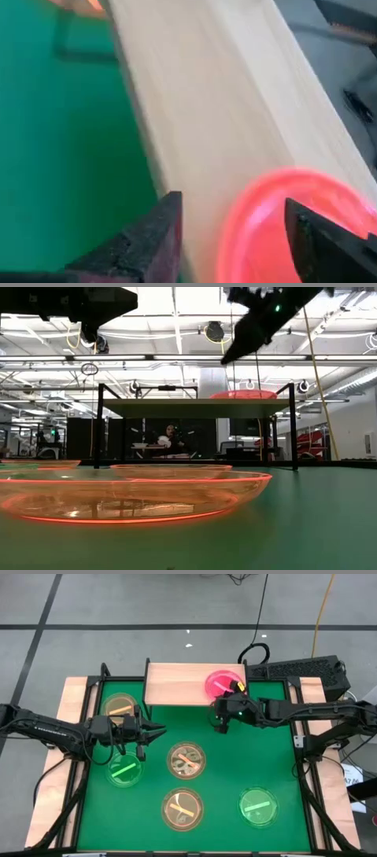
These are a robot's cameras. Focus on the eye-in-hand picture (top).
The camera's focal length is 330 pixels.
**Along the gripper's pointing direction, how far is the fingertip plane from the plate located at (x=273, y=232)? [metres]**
0.056 m

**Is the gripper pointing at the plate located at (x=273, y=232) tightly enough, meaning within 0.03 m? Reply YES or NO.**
NO

